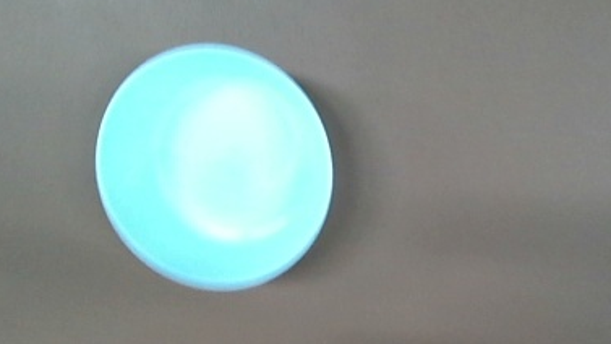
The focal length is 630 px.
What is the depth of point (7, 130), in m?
0.36
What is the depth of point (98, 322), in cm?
38.8
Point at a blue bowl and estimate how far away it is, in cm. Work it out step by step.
Location: (214, 154)
Endpoints: (213, 44), (213, 289)
Apparent size = 289 - 44 = 245 px
Real size: about 12.4 cm
Depth = focal length * real size / apparent size = 630 * 12.4 / 245 = 31.9 cm
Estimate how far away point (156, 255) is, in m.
0.33
